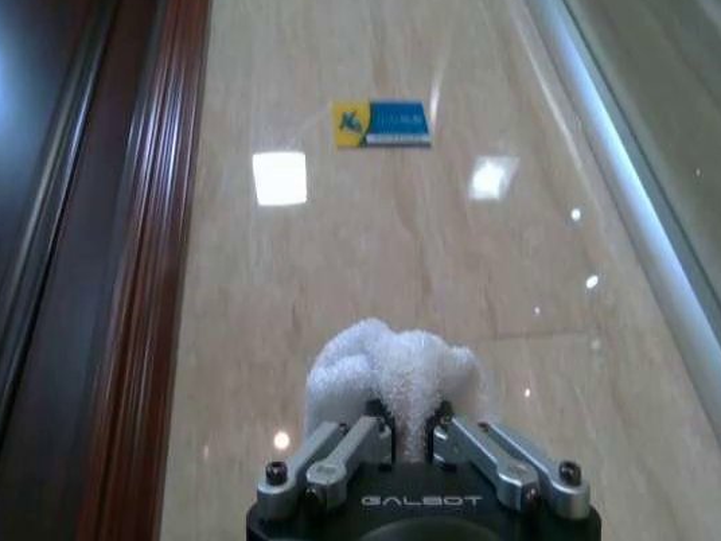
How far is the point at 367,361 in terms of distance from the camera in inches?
7.81

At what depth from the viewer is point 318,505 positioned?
0.406 ft

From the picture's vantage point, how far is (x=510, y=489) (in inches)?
4.85

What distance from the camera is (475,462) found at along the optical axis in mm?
144

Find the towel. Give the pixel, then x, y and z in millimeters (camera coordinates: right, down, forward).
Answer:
[396, 369], at (16, 32, 188)

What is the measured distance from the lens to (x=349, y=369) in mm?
199

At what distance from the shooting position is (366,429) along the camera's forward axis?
15.8 cm
